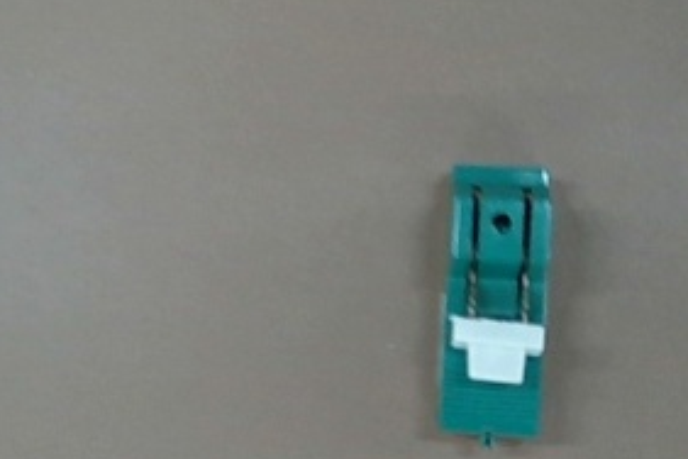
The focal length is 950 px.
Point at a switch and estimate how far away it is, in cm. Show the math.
Pixel: (498, 301)
Endpoints: (487, 445), (503, 167)
Apparent size = sqrt((503 - 487)**2 + (445 - 167)**2) = 278 px
Real size ~ 12.1 cm
Distance = focal length * real size / apparent size = 950 * 12.1 / 278 = 41.3 cm
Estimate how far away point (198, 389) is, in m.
0.45
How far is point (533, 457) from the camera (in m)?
0.43
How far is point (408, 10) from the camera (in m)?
0.46
